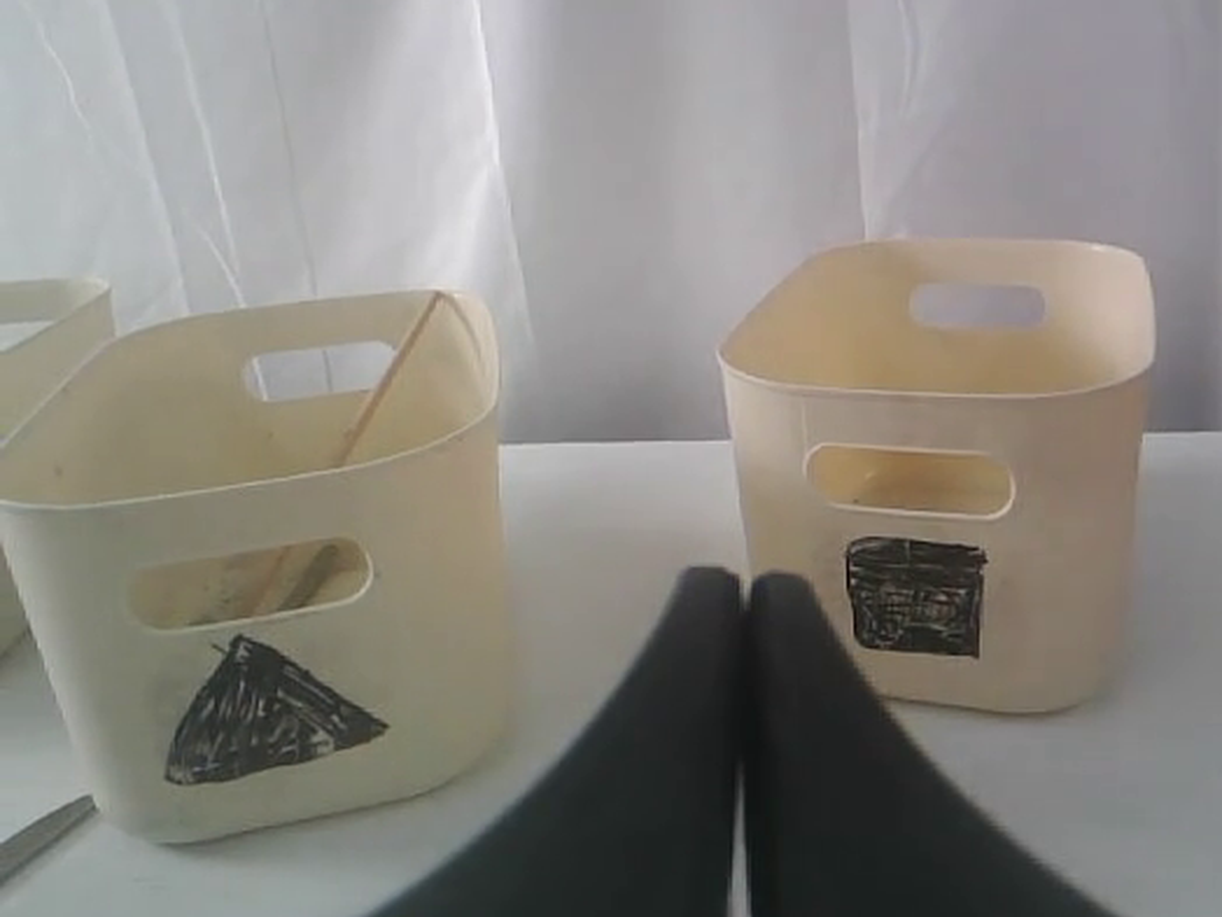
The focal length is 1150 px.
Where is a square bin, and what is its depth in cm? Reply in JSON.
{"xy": [1003, 572], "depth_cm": 44.7}
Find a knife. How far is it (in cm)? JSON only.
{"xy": [59, 829], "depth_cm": 46.4}
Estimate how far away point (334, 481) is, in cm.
38.9
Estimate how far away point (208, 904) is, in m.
0.421
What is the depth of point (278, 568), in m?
0.605
